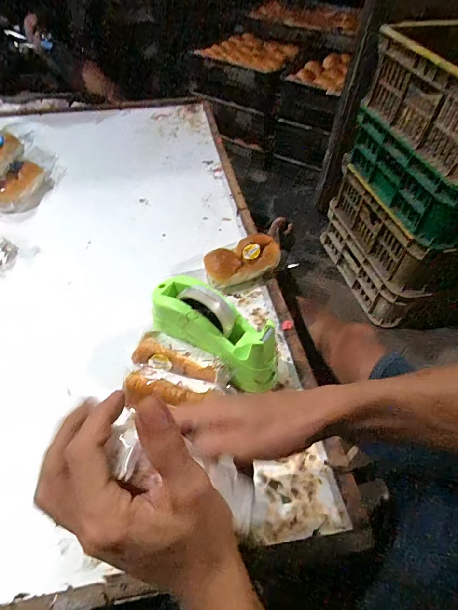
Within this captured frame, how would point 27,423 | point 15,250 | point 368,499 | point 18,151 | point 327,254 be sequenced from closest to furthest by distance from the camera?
point 368,499
point 27,423
point 15,250
point 18,151
point 327,254

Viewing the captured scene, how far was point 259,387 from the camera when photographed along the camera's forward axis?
49.5cm

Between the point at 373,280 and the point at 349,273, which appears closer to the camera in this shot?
the point at 373,280

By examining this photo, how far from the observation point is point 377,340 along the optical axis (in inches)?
38.87

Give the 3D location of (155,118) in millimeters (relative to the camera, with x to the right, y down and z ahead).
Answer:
(-230, -572, 1127)

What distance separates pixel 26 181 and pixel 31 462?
0.653 metres

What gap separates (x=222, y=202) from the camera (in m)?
0.840

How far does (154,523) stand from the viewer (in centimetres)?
17.5

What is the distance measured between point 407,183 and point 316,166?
1.507 feet

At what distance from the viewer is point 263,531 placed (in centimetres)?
38.8

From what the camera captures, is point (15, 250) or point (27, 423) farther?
point (15, 250)

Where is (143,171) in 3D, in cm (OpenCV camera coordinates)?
(-21.4, -33.0, 89.9)

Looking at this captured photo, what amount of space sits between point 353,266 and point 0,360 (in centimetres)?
91.1

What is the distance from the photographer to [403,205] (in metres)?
0.804

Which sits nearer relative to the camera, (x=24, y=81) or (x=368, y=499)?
(x=368, y=499)

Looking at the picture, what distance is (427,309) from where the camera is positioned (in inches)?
35.35

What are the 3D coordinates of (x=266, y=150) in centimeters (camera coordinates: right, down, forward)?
(12.8, -53.3, 126.7)

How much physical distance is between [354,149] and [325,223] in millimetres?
280

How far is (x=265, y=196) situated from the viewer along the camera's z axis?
1329mm

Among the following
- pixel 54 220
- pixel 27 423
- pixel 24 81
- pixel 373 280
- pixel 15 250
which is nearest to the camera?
pixel 27 423

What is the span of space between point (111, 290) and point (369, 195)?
69.2 cm

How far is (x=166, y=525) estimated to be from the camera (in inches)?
6.93

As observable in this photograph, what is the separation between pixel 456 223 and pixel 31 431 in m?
0.846
